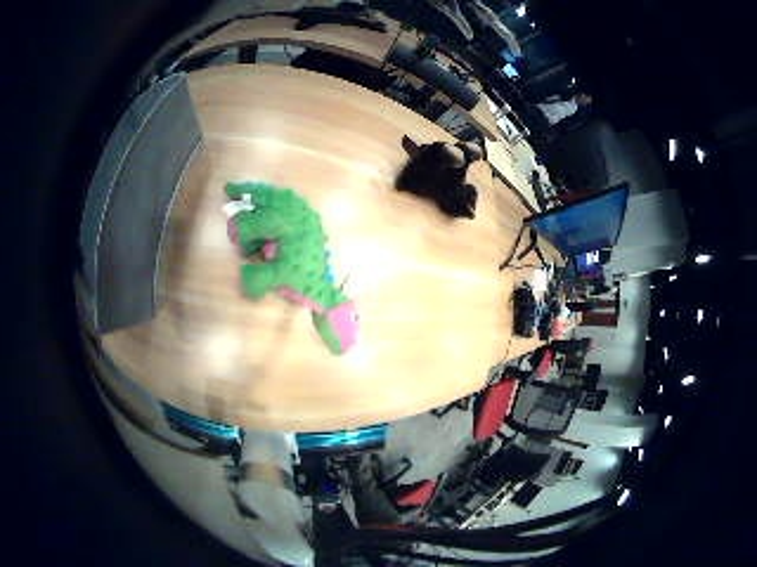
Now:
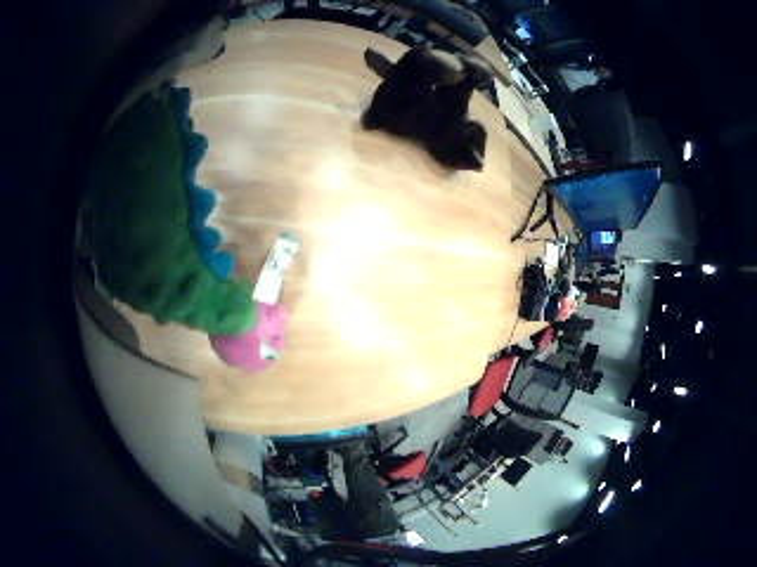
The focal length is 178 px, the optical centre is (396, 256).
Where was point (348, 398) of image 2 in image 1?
[381, 394]
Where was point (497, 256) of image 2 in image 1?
[490, 282]
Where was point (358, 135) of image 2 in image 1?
[391, 194]
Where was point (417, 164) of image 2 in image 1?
[431, 215]
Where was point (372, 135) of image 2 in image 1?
[400, 195]
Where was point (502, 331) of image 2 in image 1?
[499, 346]
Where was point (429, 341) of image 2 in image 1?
[441, 347]
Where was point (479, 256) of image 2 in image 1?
[475, 281]
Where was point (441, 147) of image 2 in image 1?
[447, 204]
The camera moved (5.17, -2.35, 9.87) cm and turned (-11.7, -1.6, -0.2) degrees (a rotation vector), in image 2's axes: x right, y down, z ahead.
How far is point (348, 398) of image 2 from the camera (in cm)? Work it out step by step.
Match in image 1: (381, 394)
Lens distortion: too large to triangulate
Depth ≈ 21.9 cm
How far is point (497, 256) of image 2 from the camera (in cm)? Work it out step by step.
Match in image 1: (490, 282)
Lens distortion: too large to triangulate
Depth ≈ 35.6 cm
